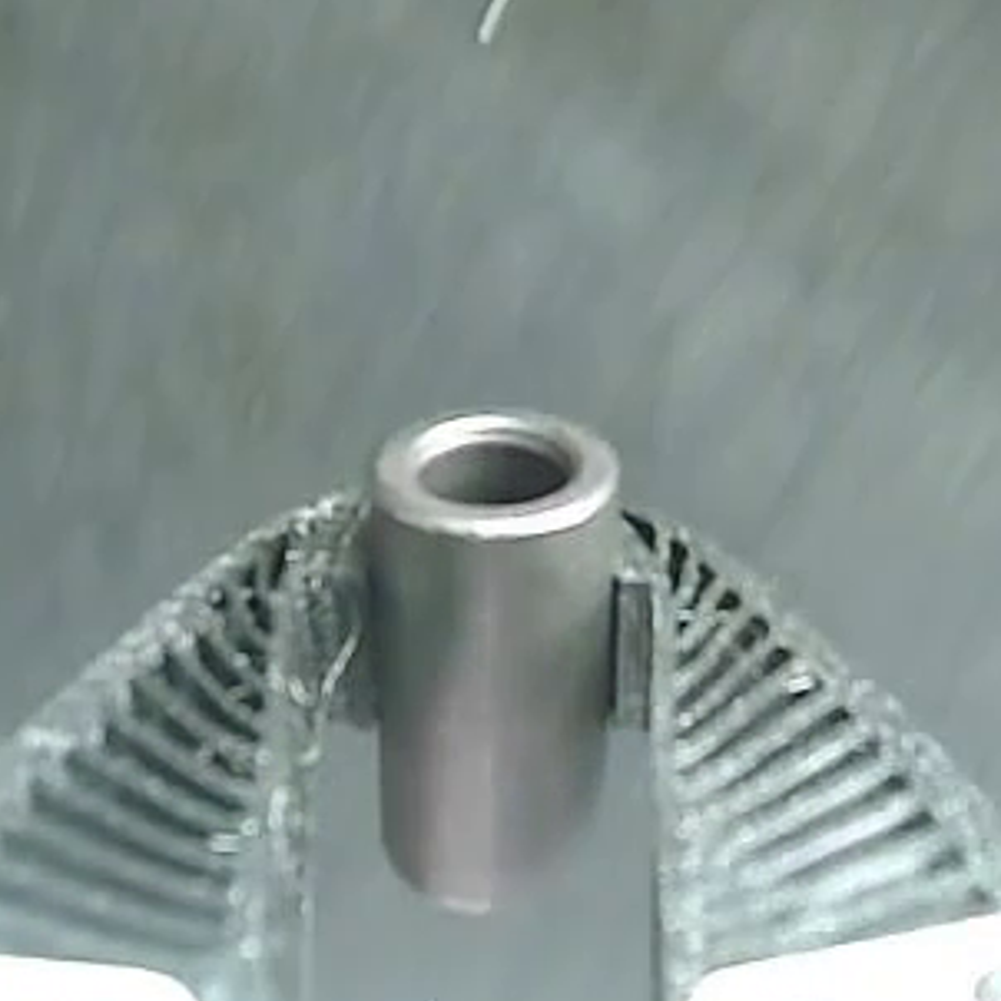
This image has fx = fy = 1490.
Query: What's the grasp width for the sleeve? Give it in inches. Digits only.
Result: 0.8
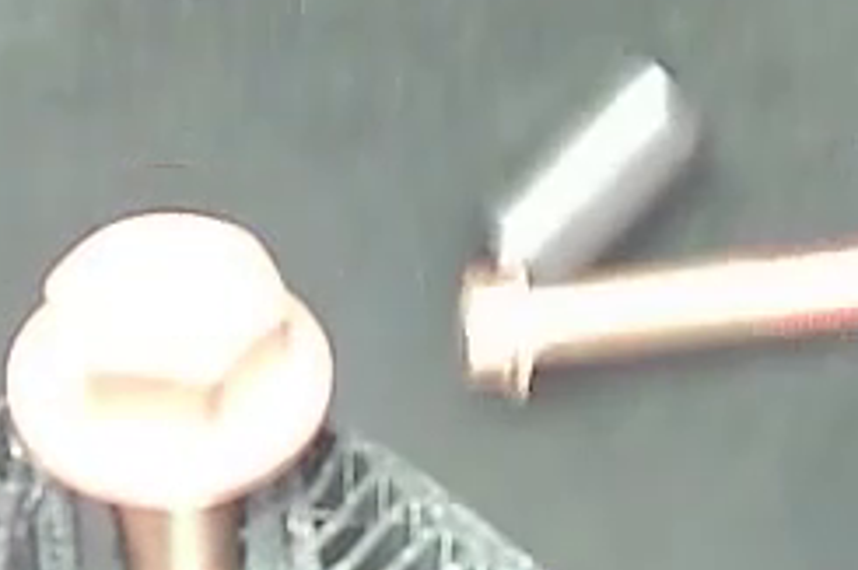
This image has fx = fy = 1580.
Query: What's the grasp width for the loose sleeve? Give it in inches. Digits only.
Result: 0.8
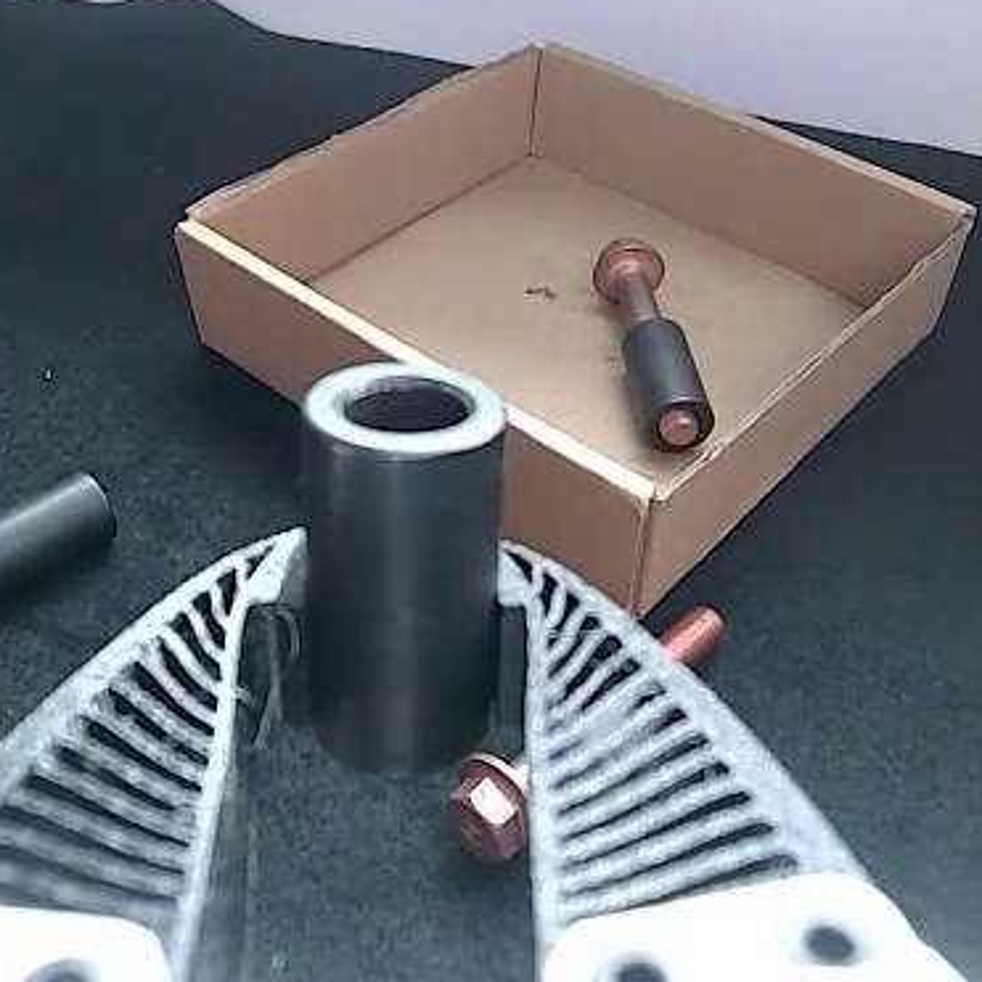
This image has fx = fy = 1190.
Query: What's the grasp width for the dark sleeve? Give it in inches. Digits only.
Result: 0.7
